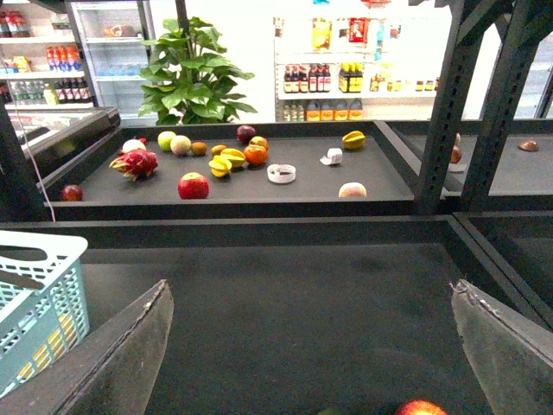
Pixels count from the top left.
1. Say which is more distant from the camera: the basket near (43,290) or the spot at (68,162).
The spot at (68,162)
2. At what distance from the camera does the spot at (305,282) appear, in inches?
29.8 inches
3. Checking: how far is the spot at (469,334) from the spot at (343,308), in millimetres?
626 millimetres
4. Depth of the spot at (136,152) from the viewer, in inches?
47.8 inches
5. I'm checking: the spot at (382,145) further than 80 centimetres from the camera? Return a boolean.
True
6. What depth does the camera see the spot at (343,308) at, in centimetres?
69.0 centimetres
